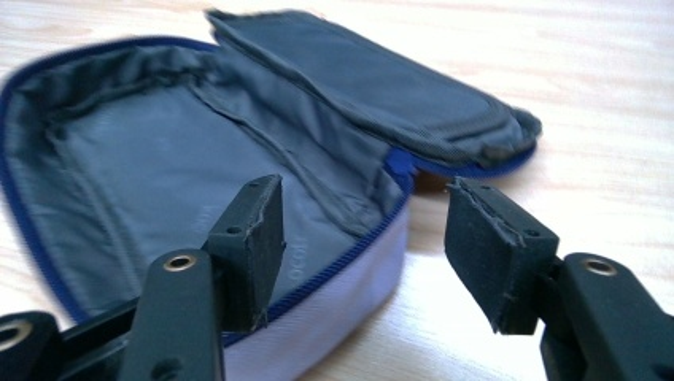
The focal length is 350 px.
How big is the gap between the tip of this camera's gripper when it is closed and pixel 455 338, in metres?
0.069

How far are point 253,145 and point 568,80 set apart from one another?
211 millimetres

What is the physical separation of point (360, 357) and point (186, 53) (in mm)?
243

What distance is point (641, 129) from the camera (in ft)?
0.642

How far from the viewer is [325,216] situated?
177 mm

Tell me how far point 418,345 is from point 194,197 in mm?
138

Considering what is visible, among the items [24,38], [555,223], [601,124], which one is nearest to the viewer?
[555,223]

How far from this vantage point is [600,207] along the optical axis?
0.167 metres

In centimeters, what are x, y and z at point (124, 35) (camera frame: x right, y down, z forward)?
(-19.2, -14.1, 31.1)

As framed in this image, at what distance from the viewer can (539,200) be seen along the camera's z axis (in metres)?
0.172

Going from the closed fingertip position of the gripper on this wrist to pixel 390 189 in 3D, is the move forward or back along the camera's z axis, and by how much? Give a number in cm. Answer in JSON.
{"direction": "forward", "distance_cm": 5.6}

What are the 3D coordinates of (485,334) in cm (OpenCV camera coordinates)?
(5.9, 5.7, 13.6)

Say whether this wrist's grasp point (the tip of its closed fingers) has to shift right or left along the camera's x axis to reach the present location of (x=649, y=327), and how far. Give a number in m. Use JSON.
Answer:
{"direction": "right", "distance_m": 0.037}

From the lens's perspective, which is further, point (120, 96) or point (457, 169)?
point (120, 96)

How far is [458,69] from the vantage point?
0.244 m

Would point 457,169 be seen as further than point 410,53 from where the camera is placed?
No

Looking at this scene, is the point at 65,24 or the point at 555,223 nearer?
the point at 555,223

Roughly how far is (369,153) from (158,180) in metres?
0.125

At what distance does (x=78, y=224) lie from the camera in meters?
0.177

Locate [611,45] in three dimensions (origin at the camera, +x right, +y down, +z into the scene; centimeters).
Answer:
(19.8, -10.5, 24.7)

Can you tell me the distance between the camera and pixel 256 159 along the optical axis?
21.0cm

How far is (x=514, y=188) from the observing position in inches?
7.00

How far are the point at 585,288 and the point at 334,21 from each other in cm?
29.6

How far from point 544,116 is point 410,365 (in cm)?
16.7

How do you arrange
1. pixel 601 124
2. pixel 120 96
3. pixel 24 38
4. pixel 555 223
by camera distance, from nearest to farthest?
pixel 555 223 < pixel 601 124 < pixel 120 96 < pixel 24 38

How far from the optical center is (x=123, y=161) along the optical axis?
214mm

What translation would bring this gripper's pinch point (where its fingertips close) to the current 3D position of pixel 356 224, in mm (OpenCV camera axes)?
(1, 11, 59)
